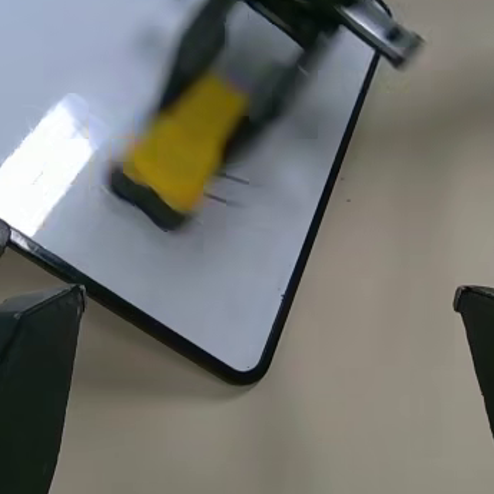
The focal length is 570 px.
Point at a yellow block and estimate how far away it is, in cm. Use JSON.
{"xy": [176, 156], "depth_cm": 20.9}
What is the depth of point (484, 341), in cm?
9.5
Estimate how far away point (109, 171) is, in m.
0.213
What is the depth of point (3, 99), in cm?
20.0
